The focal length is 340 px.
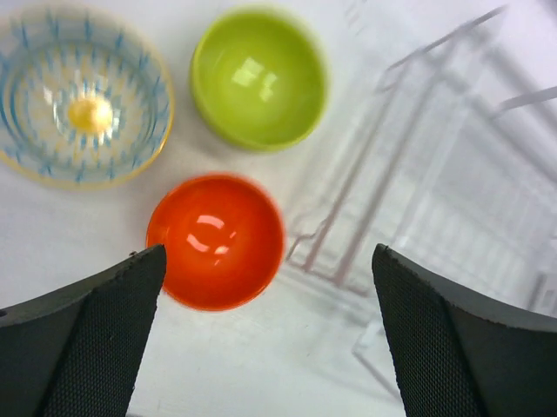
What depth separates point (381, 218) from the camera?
0.40 meters

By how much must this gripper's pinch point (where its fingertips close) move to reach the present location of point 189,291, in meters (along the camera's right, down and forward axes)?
(-0.068, 0.040, 0.123)

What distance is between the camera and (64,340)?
81mm

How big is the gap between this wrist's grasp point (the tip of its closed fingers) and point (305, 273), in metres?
0.22

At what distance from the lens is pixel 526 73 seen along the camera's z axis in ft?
1.59

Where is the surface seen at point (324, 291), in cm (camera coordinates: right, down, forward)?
(4.4, 8.8, 37.2)

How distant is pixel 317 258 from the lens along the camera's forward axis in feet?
1.20

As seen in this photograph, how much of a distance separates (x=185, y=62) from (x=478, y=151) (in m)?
0.39

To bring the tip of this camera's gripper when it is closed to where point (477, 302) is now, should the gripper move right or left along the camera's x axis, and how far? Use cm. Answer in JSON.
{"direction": "right", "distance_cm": 5.6}

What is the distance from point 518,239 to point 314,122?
398 mm

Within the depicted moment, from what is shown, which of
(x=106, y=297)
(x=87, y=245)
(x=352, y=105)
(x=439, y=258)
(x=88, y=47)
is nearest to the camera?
(x=106, y=297)

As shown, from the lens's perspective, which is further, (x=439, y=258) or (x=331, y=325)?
(x=439, y=258)

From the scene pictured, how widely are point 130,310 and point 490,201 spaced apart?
19.35 inches

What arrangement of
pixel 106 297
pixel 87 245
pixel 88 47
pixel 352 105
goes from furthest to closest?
1. pixel 352 105
2. pixel 87 245
3. pixel 88 47
4. pixel 106 297

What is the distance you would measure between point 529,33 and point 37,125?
0.62 meters

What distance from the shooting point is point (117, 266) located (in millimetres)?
117

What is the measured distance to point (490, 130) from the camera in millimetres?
462

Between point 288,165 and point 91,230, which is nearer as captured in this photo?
point 91,230

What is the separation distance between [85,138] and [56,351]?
0.750 feet

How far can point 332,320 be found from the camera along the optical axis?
37.8 centimetres

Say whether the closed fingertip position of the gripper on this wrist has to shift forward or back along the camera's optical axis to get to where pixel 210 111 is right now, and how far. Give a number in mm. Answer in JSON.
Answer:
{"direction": "forward", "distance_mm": 102}

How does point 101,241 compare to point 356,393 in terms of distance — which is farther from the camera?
point 356,393

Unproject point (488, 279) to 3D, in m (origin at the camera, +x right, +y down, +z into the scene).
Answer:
(0.287, 0.096, 0.472)

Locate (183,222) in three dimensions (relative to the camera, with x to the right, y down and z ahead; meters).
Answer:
(-0.084, 0.010, 0.282)

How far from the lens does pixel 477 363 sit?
70mm

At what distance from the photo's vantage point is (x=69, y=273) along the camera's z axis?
0.913 ft

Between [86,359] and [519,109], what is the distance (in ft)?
1.91
